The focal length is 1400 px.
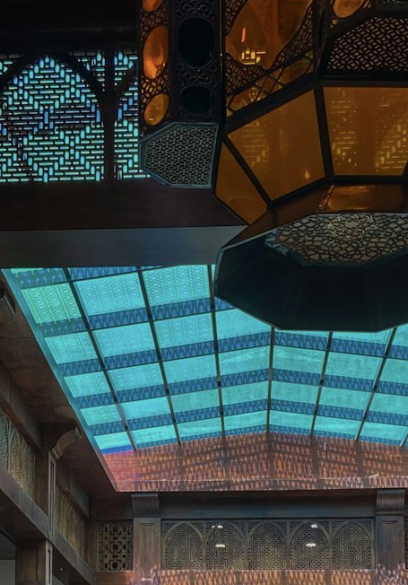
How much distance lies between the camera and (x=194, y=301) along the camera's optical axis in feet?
46.6

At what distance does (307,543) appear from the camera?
1980 centimetres

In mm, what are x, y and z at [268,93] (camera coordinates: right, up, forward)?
(149, 458, 3262)

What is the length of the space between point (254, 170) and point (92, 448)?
14.0m

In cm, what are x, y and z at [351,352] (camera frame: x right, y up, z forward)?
(169, -68, 1604)

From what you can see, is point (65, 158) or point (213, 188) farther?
point (65, 158)

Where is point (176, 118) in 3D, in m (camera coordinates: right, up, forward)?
(-0.07, 0.44, 3.59)

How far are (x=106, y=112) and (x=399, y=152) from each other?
395cm

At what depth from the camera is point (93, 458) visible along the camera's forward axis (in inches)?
696

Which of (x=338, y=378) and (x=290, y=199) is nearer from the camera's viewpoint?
(x=290, y=199)

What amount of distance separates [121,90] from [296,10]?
12.8 feet

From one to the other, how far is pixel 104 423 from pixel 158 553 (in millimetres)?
2914

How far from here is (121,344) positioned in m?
14.9

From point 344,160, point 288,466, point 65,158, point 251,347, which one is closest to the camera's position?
point 344,160

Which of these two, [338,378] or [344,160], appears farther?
[338,378]

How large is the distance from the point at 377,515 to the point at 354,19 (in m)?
17.2

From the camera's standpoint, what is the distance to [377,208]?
323cm

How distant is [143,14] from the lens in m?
3.84

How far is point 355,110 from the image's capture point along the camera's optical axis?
10.5ft

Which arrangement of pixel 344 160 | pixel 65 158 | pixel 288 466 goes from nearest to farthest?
pixel 344 160, pixel 65 158, pixel 288 466

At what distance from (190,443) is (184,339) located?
4.54 metres

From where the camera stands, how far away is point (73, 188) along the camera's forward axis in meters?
6.86

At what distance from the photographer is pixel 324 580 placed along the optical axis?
1958 centimetres
